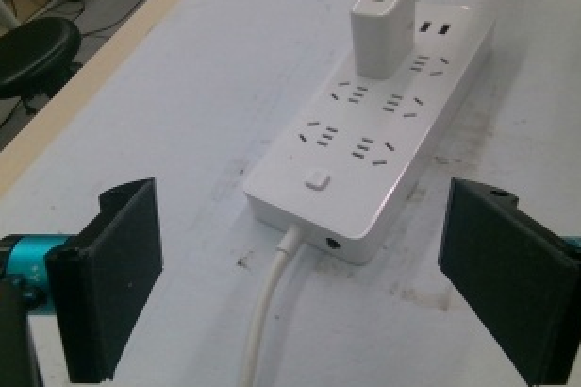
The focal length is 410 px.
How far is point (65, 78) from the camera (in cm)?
111.0
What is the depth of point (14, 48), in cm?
112.4
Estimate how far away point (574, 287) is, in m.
0.067
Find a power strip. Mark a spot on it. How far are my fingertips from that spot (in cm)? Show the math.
Where the fingertips would meet: pixel (299, 227), depth ~ 11.4 cm
Power strip: pixel (332, 180), depth ~ 24.2 cm
Forward = object depth - fingertip depth = 24.2 - 11.4 = 12.8 cm
Right of the fingertips ~ 3.1 cm
Down from the fingertips ~ -1.9 cm
Straight-line distance = sqrt(forward**2 + right**2 + down**2) = sqrt(12.8**2 + 3.1**2 + (-1.9)**2) = 13.3 cm
